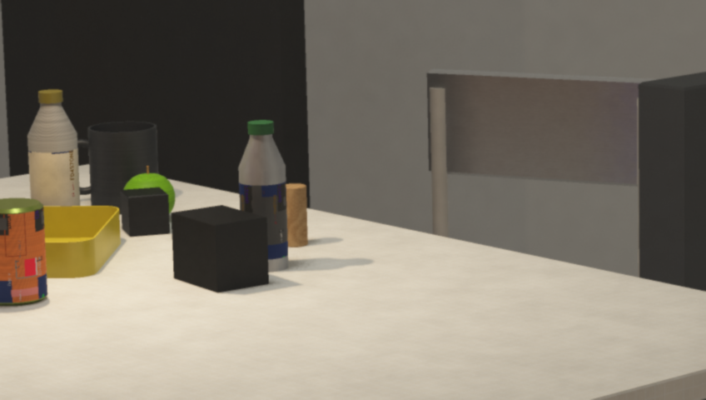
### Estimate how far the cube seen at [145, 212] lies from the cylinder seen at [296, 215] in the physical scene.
0.21 meters

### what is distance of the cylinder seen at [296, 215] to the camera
3.22 meters

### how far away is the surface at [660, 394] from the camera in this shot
2.57 meters

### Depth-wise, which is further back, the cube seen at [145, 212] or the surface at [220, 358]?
The cube seen at [145, 212]

